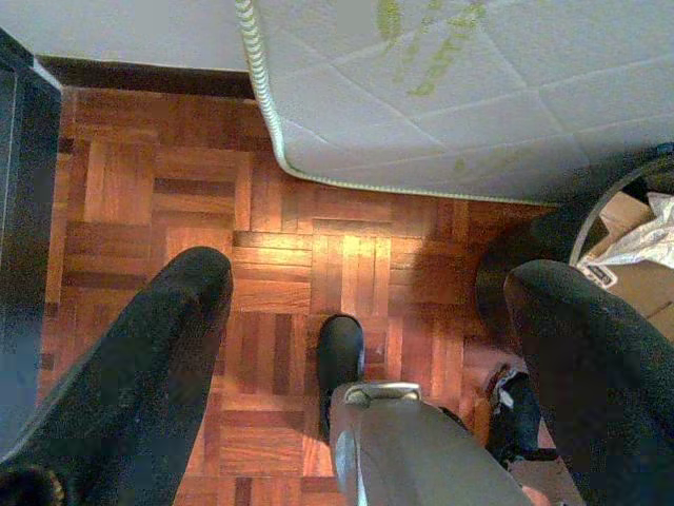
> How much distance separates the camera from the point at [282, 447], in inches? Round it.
25 inches.
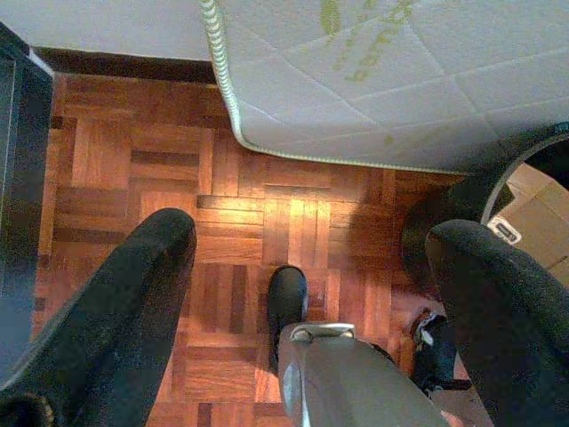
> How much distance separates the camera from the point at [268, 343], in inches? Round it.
26 inches.
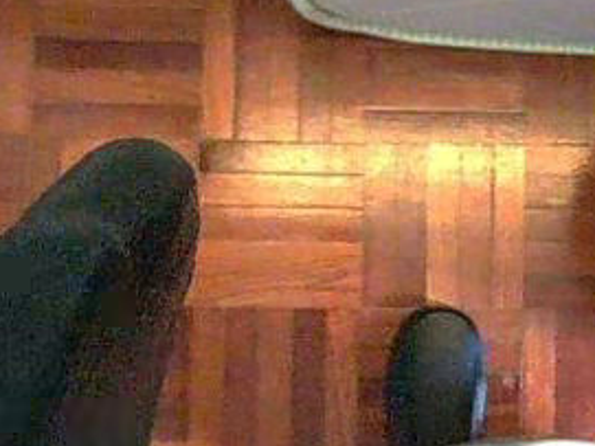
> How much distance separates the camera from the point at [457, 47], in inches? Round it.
25 inches.
